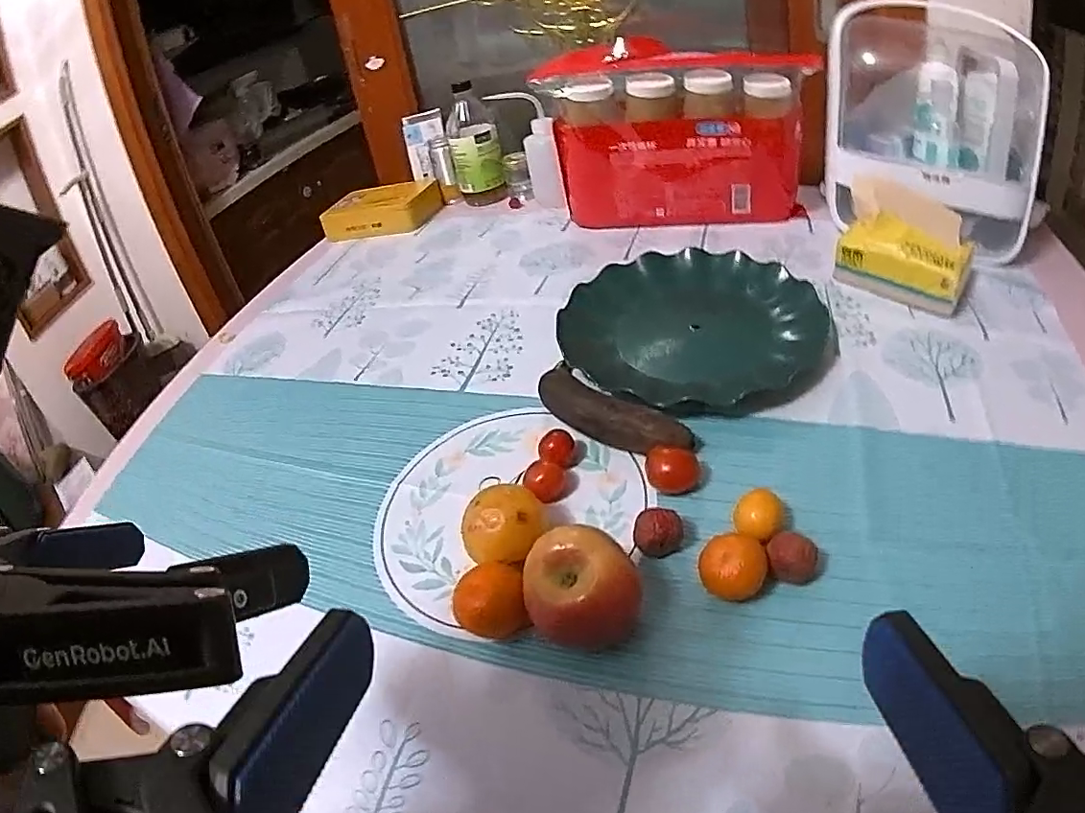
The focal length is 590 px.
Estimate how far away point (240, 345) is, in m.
0.641
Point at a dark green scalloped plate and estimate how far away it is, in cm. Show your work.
Location: (698, 331)
Opposite edges: (556, 322), (831, 336)
Apparent size = sqrt((831 - 556)**2 + (336 - 322)**2) = 275 px
Physical size ~ 24.4 cm
Distance = focal length * physical size / apparent size = 590 * 24.4 / 275 = 52.3 cm
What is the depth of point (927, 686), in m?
0.087
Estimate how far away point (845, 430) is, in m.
0.425
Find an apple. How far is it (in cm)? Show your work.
Location: (580, 581)
Opposite edges: (582, 525), (582, 648)
Apparent size = 648 - 525 = 123 px
Physical size ~ 6.6 cm
Distance = focal length * physical size / apparent size = 590 * 6.6 / 123 = 31.7 cm
